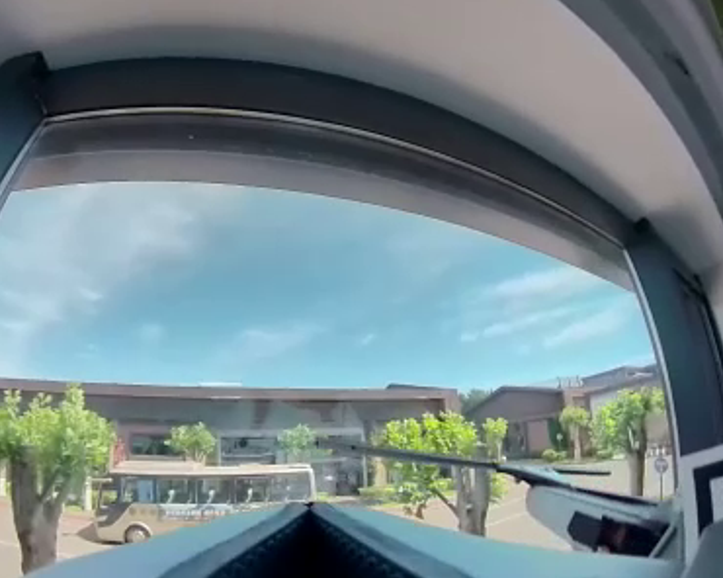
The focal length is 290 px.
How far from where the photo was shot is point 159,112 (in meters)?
0.414

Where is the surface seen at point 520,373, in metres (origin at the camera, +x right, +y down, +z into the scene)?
(0.412, 0.197, 0.709)

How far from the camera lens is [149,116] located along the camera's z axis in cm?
41.1

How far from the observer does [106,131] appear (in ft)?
1.289

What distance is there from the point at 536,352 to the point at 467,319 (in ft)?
0.801

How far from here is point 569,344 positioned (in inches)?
30.63

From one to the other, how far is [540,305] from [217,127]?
82.2 centimetres

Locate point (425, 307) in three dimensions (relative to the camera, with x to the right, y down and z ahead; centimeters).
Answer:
(13.4, 3.7, 63.4)

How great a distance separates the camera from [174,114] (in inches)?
16.74

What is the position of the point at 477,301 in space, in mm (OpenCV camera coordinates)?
(268, 23, 684)

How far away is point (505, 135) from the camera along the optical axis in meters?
0.620

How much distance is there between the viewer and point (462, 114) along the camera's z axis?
57.2 centimetres

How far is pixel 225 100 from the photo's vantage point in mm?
442

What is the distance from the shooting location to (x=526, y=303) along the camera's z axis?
0.735 meters

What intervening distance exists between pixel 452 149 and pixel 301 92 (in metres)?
0.305
